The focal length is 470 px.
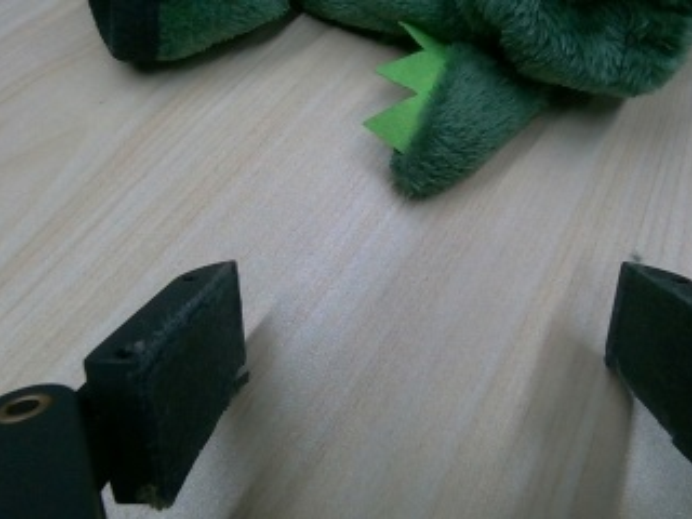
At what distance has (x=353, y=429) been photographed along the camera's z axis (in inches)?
3.78

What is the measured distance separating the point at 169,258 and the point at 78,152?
0.047 metres

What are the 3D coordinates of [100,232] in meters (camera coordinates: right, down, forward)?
(-0.061, -0.007, 0.123)

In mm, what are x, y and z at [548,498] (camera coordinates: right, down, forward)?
(39, 46, 87)

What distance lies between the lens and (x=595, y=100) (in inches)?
5.28

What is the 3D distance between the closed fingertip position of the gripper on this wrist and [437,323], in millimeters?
10

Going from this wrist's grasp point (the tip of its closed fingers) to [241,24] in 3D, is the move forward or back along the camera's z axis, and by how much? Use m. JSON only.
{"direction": "forward", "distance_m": 0.030}

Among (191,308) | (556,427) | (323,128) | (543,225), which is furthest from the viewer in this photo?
(323,128)

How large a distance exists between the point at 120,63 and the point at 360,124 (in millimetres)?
81

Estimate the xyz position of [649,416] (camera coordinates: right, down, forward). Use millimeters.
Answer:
(63, 33, 92)

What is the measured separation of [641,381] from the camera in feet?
0.255

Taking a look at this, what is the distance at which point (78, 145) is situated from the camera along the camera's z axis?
0.452 ft

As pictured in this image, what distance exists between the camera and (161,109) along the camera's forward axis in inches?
5.63

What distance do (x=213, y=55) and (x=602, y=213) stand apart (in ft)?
0.414

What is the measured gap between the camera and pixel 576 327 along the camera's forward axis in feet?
0.335

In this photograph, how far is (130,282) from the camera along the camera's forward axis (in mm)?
116

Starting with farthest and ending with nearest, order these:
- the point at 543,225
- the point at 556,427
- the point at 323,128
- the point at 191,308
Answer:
the point at 323,128 → the point at 543,225 → the point at 556,427 → the point at 191,308

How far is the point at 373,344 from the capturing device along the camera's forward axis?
10.4 centimetres

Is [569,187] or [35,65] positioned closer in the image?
[569,187]

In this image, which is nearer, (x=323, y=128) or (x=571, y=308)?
(x=571, y=308)

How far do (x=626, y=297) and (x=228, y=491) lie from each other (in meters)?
0.083

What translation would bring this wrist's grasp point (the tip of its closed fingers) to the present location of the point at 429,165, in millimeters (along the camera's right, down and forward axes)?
(1, -31, 1)

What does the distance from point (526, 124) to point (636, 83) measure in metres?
0.029

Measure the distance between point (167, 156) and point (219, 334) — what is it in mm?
72

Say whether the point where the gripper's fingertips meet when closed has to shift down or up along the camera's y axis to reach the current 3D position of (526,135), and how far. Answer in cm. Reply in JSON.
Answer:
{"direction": "up", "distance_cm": 4.3}

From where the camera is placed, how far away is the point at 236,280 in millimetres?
89

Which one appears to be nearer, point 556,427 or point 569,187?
point 556,427
